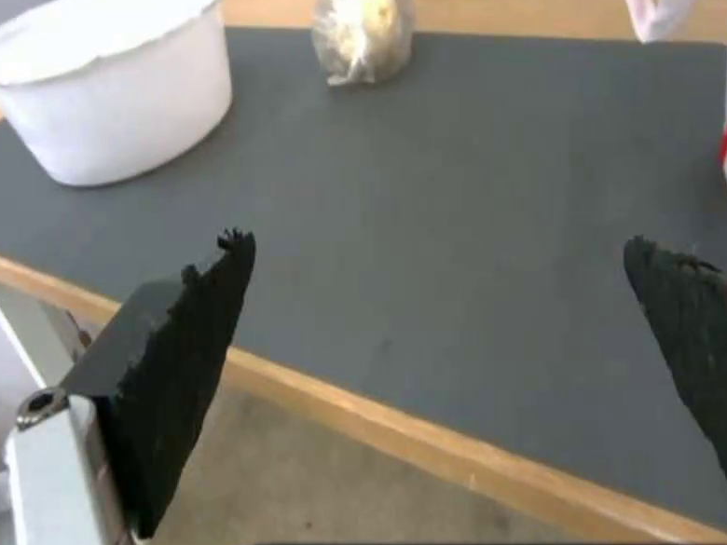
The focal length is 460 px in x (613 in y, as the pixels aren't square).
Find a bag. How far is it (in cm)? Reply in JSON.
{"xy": [363, 28], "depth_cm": 45.8}
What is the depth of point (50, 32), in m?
0.496
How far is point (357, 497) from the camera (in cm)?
112.1
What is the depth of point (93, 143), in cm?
40.8
